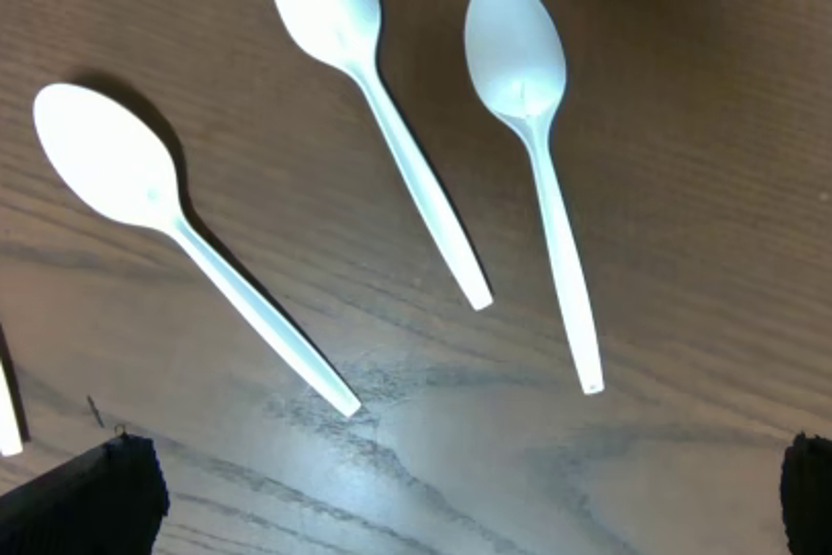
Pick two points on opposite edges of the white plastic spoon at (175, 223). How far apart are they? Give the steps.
Physical span ≈ 17.5 cm
Edges: (42, 90), (358, 406)
Apparent span = √((358 − 42)² + (406 − 90)²) = 447 px
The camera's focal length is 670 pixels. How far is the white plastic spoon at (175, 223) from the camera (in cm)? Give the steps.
Depth = focal length × physical span ÷ apparent span = 670 × 17.5 ÷ 447 = 26.2 cm
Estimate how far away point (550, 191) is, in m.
0.262
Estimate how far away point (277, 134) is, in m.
0.262
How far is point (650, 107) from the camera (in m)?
0.262
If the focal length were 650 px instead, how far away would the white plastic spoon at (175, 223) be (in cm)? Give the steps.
Depth = focal length × physical span ÷ apparent span = 650 × 17.5 ÷ 447 = 25.4 cm
